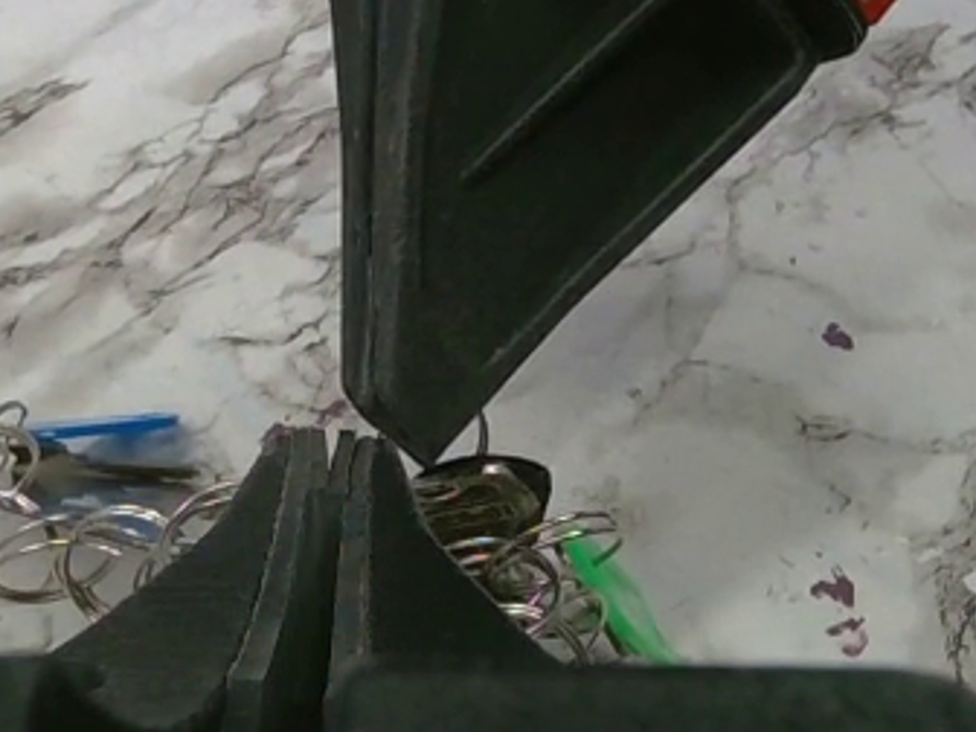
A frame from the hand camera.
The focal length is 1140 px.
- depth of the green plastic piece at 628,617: 25.0cm
